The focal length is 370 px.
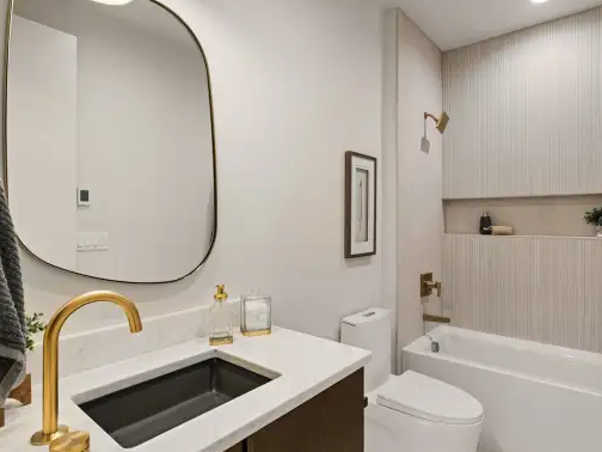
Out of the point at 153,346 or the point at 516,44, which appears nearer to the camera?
the point at 153,346

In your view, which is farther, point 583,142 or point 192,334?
point 583,142

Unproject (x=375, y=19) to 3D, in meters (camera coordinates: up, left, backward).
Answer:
(1.31, -0.48, -2.35)

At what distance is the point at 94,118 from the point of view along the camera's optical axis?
45.1 inches

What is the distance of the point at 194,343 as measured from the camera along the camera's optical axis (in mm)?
1308

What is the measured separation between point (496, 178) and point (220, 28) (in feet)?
7.56

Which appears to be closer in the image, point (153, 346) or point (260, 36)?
point (153, 346)

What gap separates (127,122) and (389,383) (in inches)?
70.3

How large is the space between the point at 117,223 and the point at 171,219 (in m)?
0.17

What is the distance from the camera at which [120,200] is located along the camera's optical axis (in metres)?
1.20

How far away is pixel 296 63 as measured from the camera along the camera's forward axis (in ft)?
5.84

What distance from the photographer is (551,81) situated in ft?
8.36

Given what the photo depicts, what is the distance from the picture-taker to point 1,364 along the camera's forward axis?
0.72 metres

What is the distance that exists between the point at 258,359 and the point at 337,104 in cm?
142

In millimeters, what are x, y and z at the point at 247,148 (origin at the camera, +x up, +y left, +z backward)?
(316, 216, -1545)

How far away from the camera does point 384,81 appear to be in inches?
95.8

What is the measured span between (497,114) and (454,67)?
0.56m

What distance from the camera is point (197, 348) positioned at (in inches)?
49.6

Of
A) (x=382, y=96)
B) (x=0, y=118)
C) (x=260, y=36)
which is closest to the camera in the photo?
(x=0, y=118)

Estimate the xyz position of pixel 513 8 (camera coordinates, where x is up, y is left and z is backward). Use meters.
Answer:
(1.44, -1.41, -2.40)

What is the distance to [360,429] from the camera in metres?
1.16

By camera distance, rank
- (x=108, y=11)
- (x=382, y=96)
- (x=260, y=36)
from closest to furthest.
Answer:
(x=108, y=11), (x=260, y=36), (x=382, y=96)

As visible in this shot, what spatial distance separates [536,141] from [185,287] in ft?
8.53
